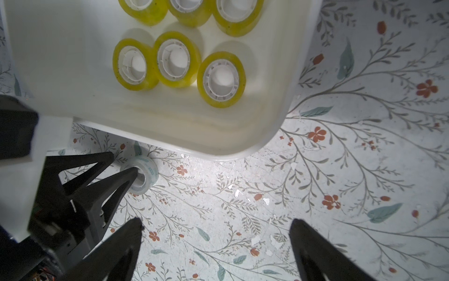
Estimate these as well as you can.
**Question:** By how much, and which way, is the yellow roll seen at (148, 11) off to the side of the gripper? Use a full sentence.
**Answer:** I need to move sideways to line up with the yellow roll seen at (148, 11), and the move is 69 mm to the left.

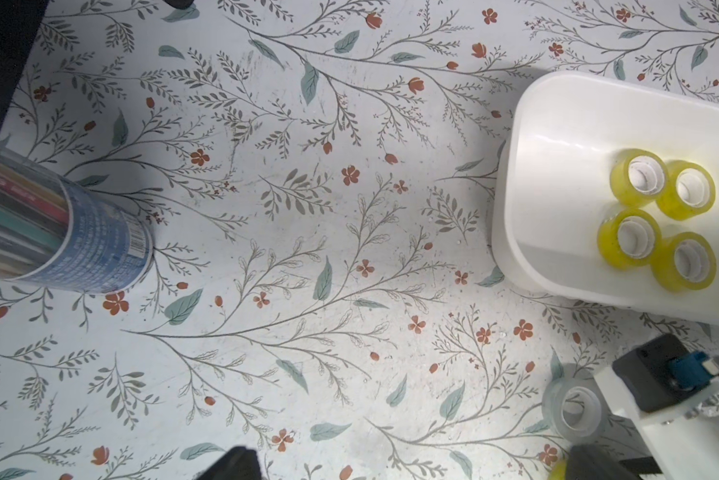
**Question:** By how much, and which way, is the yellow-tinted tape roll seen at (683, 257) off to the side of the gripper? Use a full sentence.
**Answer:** I need to move sideways to line up with the yellow-tinted tape roll seen at (683, 257), and the move is 254 mm to the right.

